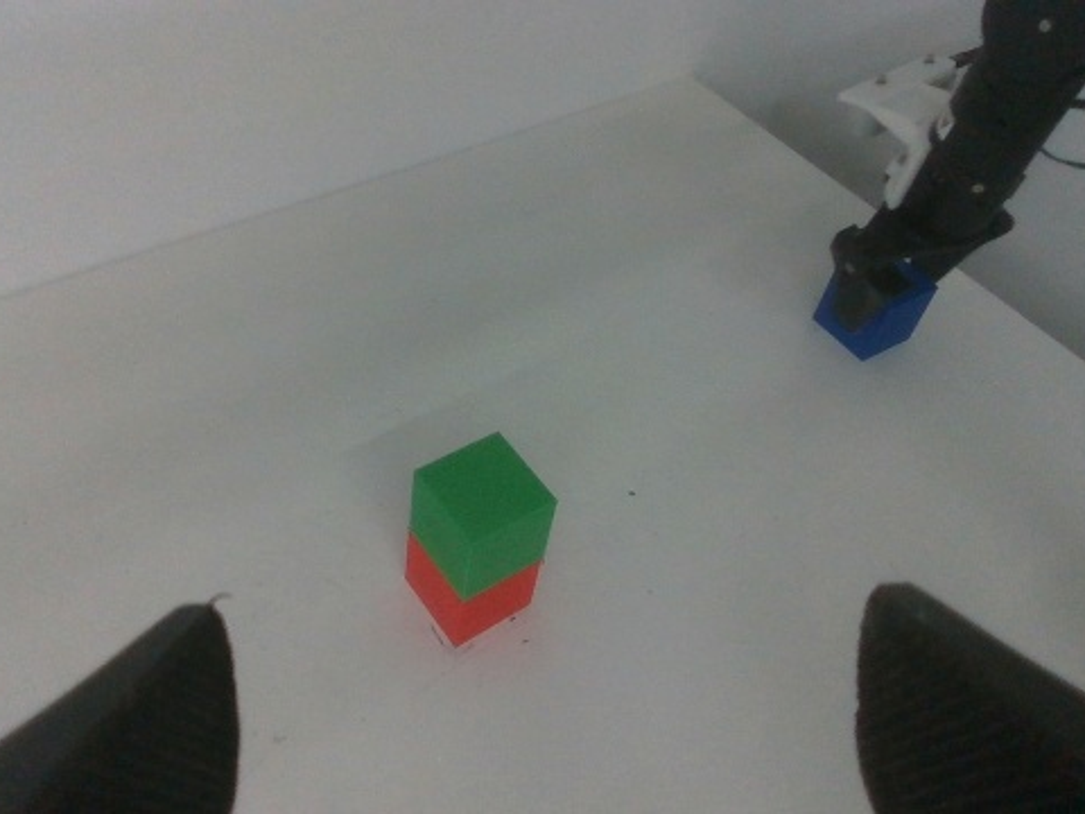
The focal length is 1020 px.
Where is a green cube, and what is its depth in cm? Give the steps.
Location: (484, 505)
Edges: (450, 454), (515, 573)
Size in the image = √((515 − 450)² + (573 − 454)²) = 136 px
Real size ≈ 6.7 cm
Distance from the camera = focal length × real size ÷ size in the image = 1020 × 6.7 ÷ 136 = 50.2 cm
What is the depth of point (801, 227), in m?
0.78
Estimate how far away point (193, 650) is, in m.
0.10
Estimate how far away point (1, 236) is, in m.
0.65
